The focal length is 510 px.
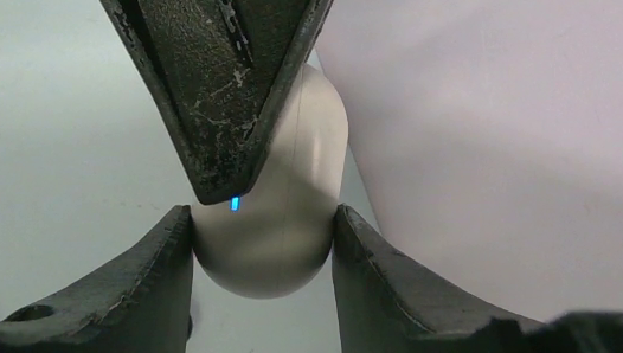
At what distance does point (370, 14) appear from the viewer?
0.60 metres

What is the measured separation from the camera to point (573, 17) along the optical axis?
0.47 meters

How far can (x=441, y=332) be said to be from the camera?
2.49 inches

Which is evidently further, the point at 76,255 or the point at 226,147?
the point at 76,255

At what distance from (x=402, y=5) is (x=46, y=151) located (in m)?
0.40

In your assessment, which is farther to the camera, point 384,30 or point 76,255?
point 384,30

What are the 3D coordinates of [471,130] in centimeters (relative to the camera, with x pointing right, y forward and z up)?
(16.8, 55.4, 4.9)

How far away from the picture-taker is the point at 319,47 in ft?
2.16

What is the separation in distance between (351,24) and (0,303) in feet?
1.56

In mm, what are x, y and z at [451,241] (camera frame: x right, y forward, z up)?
(156, 592, -72)

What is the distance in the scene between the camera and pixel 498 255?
563 mm

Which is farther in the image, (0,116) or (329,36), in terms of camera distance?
(329,36)

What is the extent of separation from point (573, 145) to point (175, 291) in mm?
476

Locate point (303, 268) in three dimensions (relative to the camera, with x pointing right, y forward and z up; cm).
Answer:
(-0.2, 13.7, -2.4)

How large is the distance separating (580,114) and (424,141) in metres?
0.16

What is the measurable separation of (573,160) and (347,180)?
24.1 centimetres

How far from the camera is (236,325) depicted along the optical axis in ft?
1.52

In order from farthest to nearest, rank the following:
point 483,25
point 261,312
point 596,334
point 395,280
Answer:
1. point 483,25
2. point 261,312
3. point 395,280
4. point 596,334

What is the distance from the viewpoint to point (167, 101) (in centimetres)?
11.4

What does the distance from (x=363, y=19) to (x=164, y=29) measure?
53.5cm

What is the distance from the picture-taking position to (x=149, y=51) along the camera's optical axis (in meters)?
0.11

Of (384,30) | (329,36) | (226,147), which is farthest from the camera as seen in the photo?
(329,36)

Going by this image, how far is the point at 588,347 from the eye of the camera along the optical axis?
40mm
